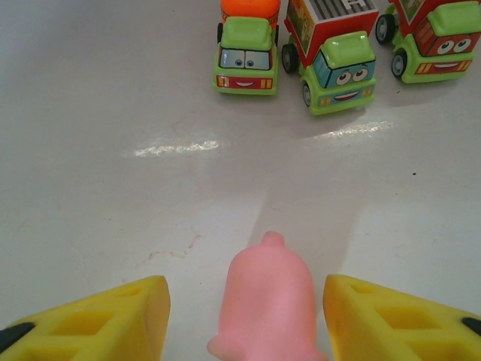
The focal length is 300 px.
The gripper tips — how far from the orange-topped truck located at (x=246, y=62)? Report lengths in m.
0.090 m.
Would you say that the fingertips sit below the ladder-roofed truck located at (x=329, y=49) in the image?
Yes.
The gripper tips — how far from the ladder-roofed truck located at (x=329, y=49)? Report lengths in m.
0.093 m.
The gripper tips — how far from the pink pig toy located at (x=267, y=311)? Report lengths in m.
0.013 m.
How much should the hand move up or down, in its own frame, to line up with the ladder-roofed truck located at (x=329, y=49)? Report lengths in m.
Up 0.068 m.
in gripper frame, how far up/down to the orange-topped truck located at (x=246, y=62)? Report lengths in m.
Up 0.063 m.
